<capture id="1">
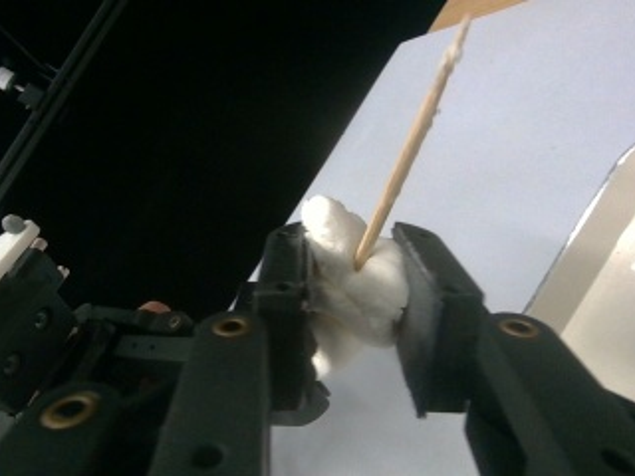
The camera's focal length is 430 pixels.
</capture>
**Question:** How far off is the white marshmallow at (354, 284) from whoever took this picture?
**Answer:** 3.7 inches

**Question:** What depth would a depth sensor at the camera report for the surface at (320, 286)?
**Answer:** 3.8 inches

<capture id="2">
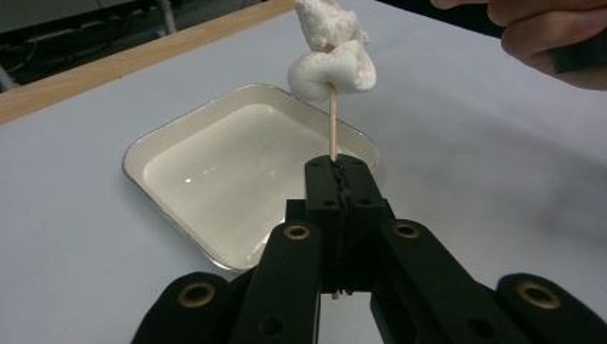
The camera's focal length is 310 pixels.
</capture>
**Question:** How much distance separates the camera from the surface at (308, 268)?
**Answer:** 2.4 inches

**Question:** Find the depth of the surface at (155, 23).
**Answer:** 70.4 inches

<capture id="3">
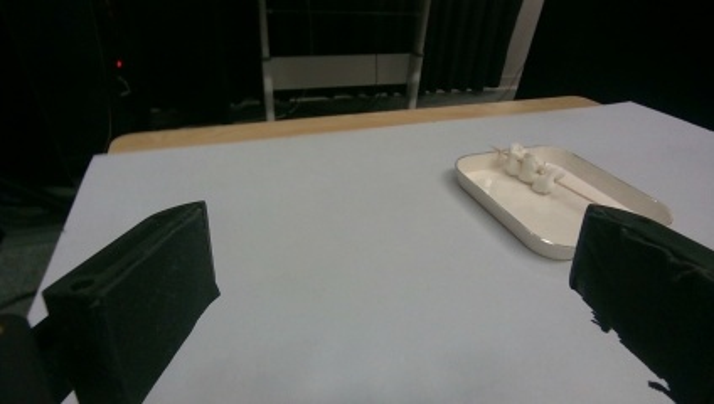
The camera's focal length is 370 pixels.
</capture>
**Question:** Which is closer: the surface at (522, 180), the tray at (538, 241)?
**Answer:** the tray at (538, 241)

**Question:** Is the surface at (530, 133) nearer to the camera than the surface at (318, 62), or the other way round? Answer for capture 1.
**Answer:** the surface at (530, 133)

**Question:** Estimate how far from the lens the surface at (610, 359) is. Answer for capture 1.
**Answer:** 6.7 inches

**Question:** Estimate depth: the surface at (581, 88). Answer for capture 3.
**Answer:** 46.2 inches

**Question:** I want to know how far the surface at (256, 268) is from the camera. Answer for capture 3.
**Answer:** 10.0 inches

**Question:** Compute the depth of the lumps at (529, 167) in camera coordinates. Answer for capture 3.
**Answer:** 14.3 inches

